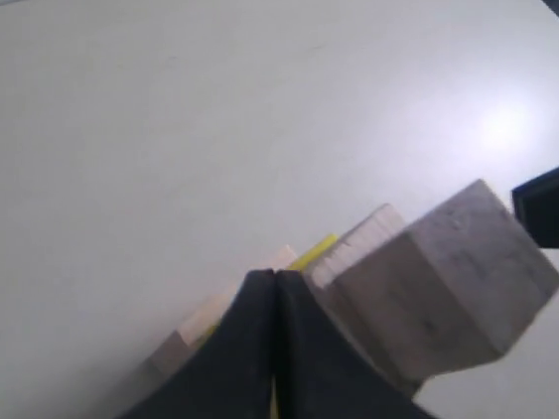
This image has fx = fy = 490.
1. delta depth the surface at (313, 54) vs the surface at (37, 180)?
a) 729 mm
b) 340 mm
c) 1562 mm
d) 159 mm
d)
2. What's the distance from my viewpoint to the surface at (321, 414)?
a) 168 mm
b) 65 mm
c) 271 mm
d) 104 mm
b)
3. Along the viewing direction, how far away is the surface at (145, 182)?
a) 603 mm
b) 352 mm
b)
4. Please give distance of the surface at (313, 54) from the surface at (37, 180).
a) 285 mm
b) 106 mm
c) 468 mm
d) 174 mm
a)
5. Quick one: depth of the surface at (357, 416)?
a) 131 mm
b) 64 mm
b)
6. Calculate the distance from the surface at (321, 414) to the surface at (469, 221).
a) 90 mm
b) 193 mm
a)
